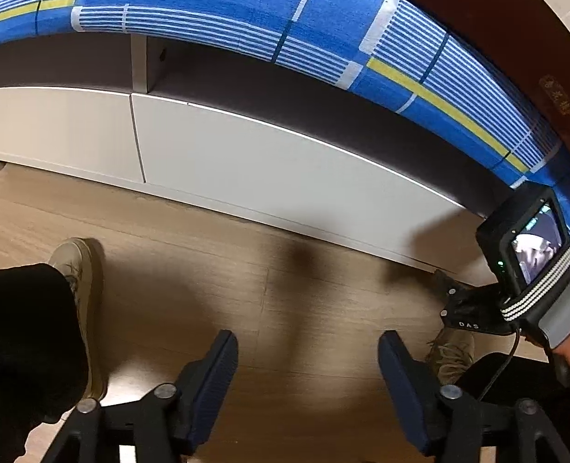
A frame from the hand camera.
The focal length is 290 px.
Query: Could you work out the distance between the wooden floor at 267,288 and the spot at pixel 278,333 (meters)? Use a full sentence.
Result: Going straight from the wooden floor at 267,288 to the spot at pixel 278,333 covers 0.079 metres.
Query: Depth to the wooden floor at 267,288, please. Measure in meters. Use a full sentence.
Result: The wooden floor at 267,288 lies at roughly 0.476 metres from the camera.
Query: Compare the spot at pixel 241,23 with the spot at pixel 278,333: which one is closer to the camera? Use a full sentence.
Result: Of the spot at pixel 241,23 and the spot at pixel 278,333, the camera is closer to the spot at pixel 241,23.
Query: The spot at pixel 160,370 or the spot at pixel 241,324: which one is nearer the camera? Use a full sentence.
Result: In the depth comparison of the spot at pixel 160,370 and the spot at pixel 241,324, the closer one is the spot at pixel 160,370.
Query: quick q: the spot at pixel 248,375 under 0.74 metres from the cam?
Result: yep
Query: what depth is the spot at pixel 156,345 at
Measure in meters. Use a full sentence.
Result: The spot at pixel 156,345 appears at a camera distance of 0.384 metres.
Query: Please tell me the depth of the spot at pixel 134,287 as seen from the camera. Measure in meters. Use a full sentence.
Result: In camera coordinates, the spot at pixel 134,287 has a depth of 0.404 metres.
